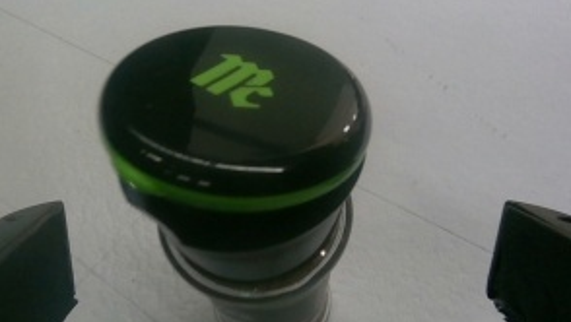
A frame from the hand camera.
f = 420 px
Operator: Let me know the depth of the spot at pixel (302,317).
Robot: 11 centimetres.
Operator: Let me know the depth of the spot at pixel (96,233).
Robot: 17 centimetres.
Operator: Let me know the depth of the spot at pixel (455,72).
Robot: 22 centimetres.
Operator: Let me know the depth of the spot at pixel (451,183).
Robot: 18 centimetres.
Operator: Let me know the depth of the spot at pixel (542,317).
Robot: 8 centimetres.
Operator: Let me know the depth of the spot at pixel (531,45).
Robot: 23 centimetres.
